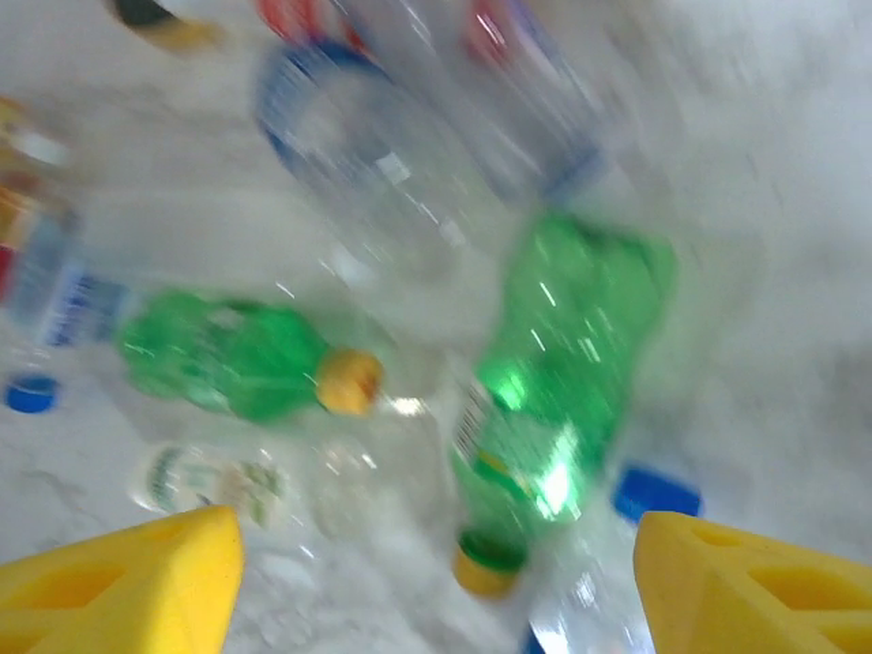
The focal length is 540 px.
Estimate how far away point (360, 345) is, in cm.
29.1
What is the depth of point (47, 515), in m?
0.421
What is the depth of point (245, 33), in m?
0.339
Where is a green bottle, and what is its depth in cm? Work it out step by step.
Location: (586, 286)
Endpoints: (476, 382), (614, 434)
Apparent size = √((614 − 476)² + (434 − 382)²) = 147 px
Real size ≈ 5.3 cm
Distance = focal length × real size / apparent size = 540 × 5.3 / 147 = 19.5 cm
